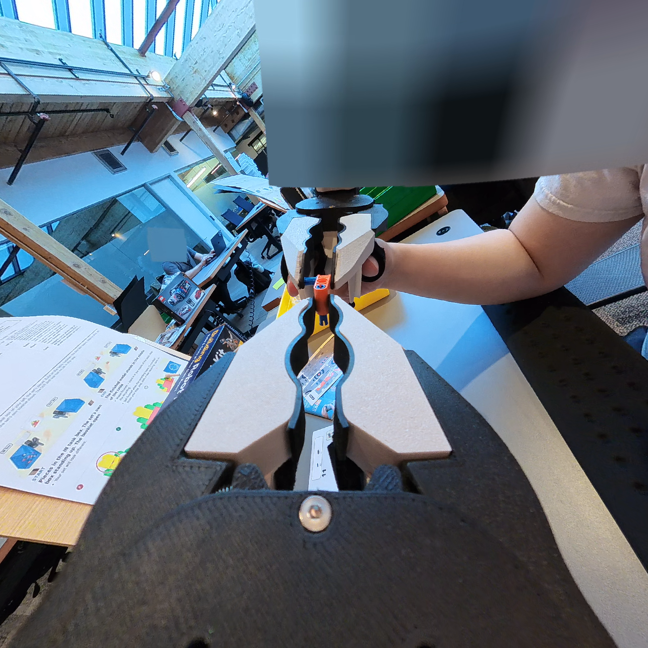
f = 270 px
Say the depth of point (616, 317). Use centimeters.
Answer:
93.0 cm.
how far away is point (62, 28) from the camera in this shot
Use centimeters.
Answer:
384.7 cm.
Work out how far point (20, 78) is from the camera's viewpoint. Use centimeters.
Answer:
297.2 cm.
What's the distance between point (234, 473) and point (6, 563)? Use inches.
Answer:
70.2 in.
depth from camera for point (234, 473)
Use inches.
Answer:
2.4 in.
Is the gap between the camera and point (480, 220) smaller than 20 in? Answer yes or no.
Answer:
No.
